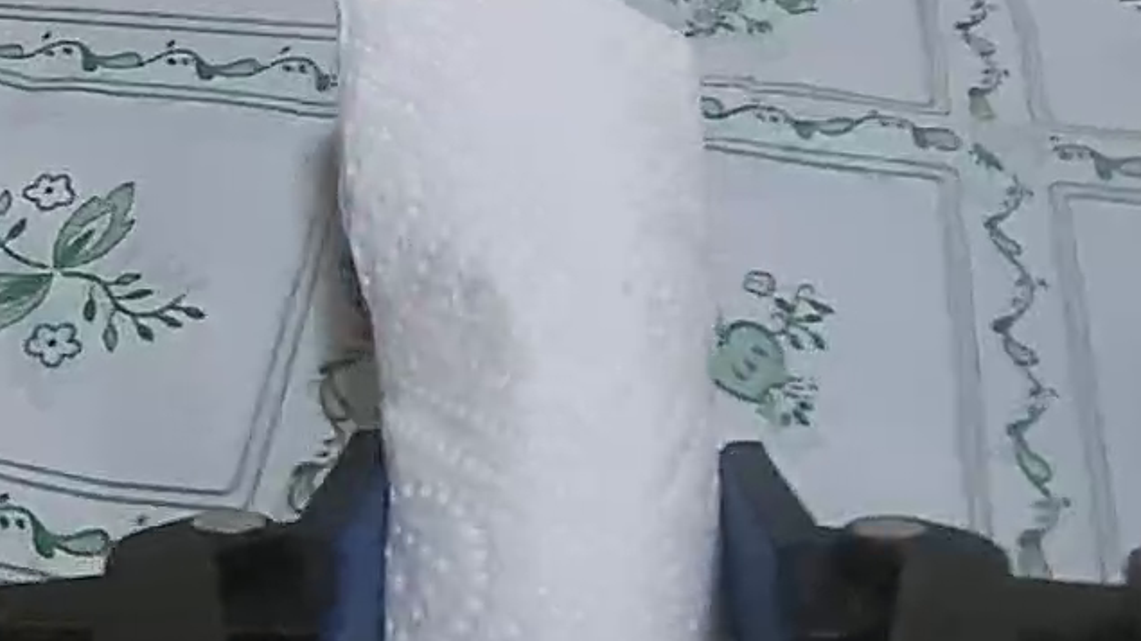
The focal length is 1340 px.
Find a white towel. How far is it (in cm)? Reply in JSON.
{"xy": [521, 158], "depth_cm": 15.7}
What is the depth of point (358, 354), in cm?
18.8
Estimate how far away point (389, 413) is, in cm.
14.3
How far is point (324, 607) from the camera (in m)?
0.101
